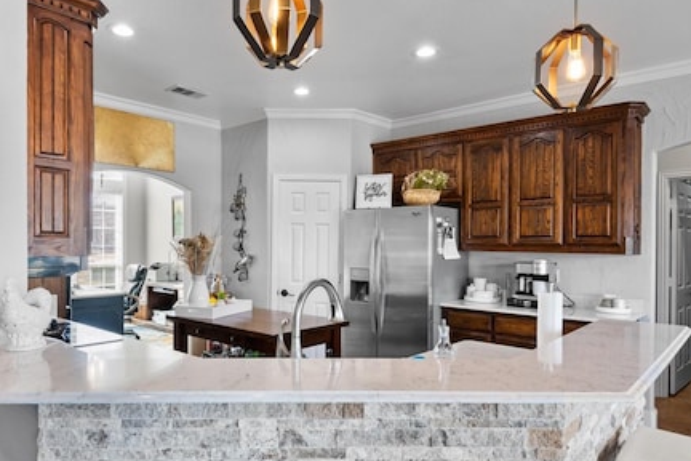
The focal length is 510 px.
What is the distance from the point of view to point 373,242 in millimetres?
4928

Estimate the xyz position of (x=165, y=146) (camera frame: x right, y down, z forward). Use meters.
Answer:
(-1.94, -0.90, 5.36)

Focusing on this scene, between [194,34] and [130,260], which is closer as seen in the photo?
[194,34]

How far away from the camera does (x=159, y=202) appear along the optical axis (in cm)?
964

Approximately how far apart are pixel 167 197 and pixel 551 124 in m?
7.24

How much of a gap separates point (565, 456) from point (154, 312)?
8485mm

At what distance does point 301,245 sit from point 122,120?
2208 millimetres

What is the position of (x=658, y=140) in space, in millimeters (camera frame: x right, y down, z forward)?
(2501, -723, 4339)

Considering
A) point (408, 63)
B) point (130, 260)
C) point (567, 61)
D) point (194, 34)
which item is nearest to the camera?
point (567, 61)

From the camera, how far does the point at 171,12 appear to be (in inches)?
122

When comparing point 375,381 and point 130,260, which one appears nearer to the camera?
point 375,381

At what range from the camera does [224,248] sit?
5836 millimetres

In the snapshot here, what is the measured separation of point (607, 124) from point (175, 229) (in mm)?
7329

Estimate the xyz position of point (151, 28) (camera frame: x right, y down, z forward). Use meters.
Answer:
(-1.29, -1.34, 3.31)

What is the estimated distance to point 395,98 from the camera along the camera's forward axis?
5.03 metres

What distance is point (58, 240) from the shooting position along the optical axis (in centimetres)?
205

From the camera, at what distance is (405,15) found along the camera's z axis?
10.6ft

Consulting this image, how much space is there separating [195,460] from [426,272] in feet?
11.8

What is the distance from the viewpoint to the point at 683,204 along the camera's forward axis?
530 cm

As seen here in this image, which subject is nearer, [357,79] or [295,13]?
[295,13]

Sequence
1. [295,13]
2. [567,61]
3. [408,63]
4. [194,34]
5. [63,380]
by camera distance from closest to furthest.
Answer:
[63,380], [295,13], [567,61], [194,34], [408,63]

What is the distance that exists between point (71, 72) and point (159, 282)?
24.2ft

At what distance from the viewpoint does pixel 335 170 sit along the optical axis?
535cm
